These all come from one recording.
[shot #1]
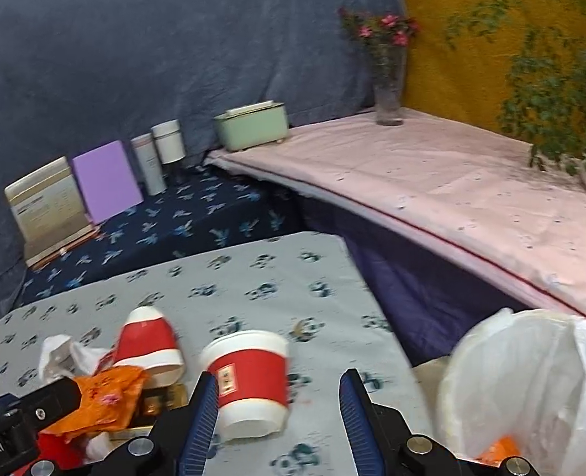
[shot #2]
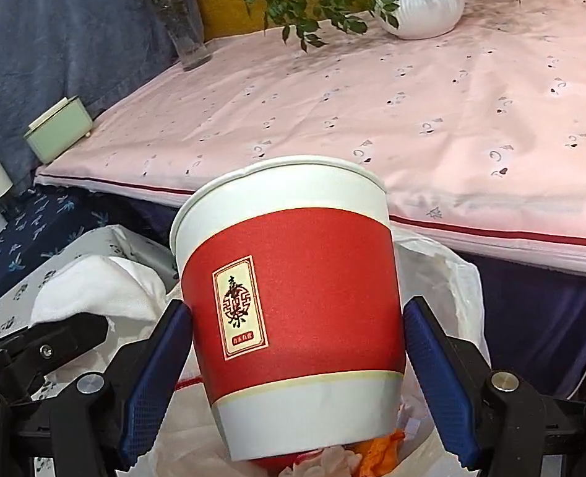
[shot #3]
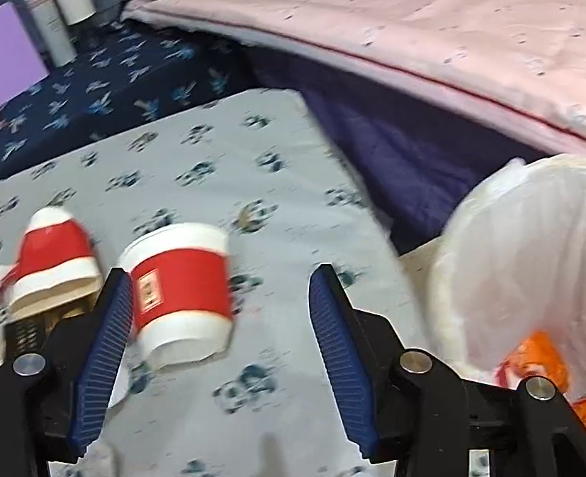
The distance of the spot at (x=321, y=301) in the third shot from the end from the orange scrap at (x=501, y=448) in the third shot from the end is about three hundred thirty-five millimetres.
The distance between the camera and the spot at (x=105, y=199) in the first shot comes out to eight hundred eighty-nine millimetres.
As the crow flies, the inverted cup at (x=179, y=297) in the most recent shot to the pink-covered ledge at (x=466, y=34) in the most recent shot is four hundred six millimetres.
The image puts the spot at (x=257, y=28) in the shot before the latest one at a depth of one thousand fifty-four millimetres.
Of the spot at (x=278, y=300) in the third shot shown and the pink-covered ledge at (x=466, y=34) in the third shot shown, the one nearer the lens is the spot at (x=278, y=300) in the third shot shown.
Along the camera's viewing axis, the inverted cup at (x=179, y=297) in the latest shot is two hundred sixty-two millimetres out.
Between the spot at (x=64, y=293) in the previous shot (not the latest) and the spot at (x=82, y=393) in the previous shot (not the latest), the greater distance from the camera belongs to the spot at (x=64, y=293) in the previous shot (not the latest).
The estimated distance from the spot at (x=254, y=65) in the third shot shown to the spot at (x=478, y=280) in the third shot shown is six hundred seventy-two millimetres.
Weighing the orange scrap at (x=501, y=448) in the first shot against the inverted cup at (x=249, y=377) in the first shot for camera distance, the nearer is the inverted cup.
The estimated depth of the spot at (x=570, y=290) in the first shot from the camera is two hundred eighty-two millimetres.
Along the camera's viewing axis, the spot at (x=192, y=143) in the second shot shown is five hundred one millimetres out.
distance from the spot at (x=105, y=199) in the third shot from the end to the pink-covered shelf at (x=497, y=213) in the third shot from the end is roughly nine hundred fifty-five millimetres
